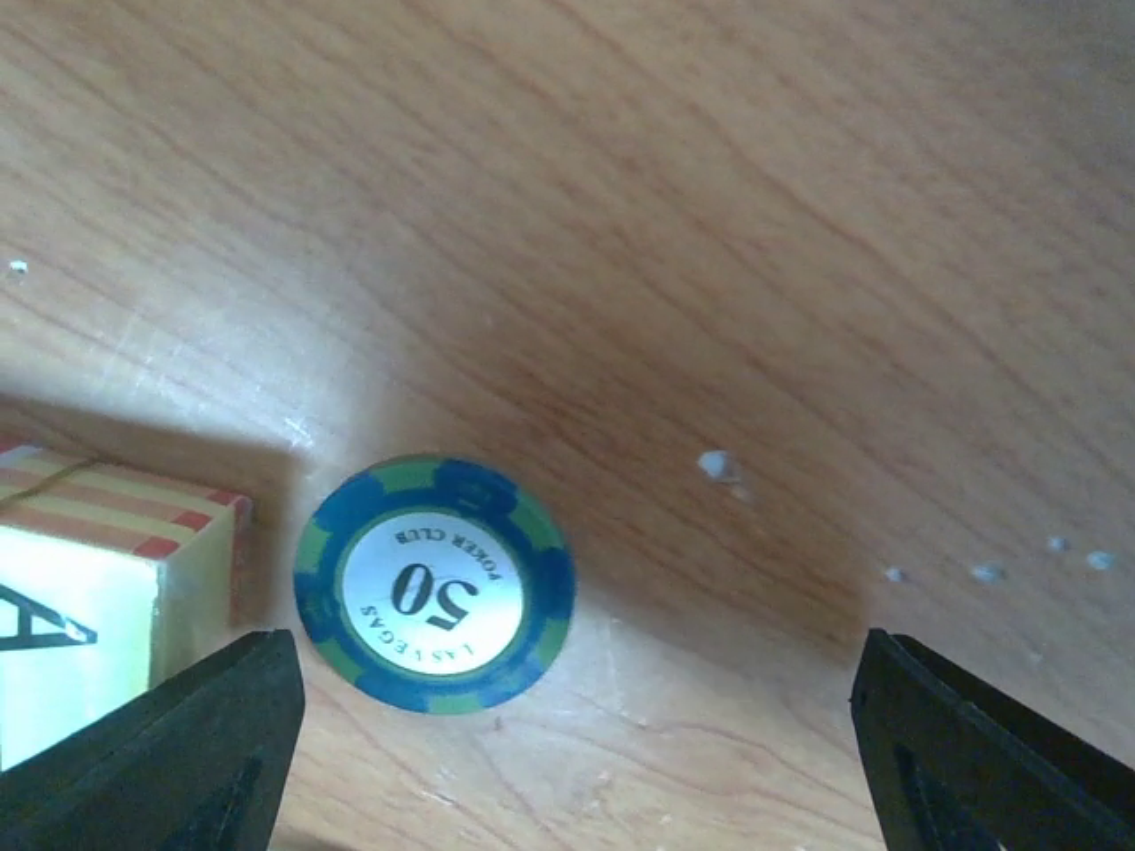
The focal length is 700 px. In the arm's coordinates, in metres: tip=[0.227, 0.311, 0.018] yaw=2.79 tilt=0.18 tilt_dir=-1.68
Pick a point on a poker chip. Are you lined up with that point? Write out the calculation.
Poker chip: pixel (435, 575)
Going straight down, the gripper lands at: (578, 640)
Gap right in the image ≈ -0.020 m
Gap up in the image ≈ 0.012 m
Image right, in the arm's axes = (cos(yaw), sin(yaw)) = (cos(2.79), sin(2.79)) = (-0.939, 0.344)
Image up, in the arm's axes = (-sin(yaw), cos(yaw)) = (-0.344, -0.939)
Move = gap right · image right + gap up · image up = -0.020 · (-0.939, 0.344) + 0.012 · (-0.344, -0.939) = (0.015, -0.018) m
New position = tip + move = (0.227, 0.311) + (0.015, -0.018) = (0.242, 0.293) m
Length of the move = √(0.015² + (-0.018)²) = 0.023 m
Lined up (within 0.02 m)? 0.023 ≥ 0.02, so no
